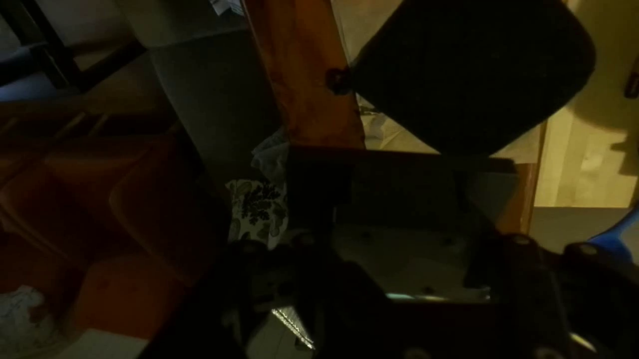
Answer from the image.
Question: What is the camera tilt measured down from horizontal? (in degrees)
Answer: Approximately 41°.

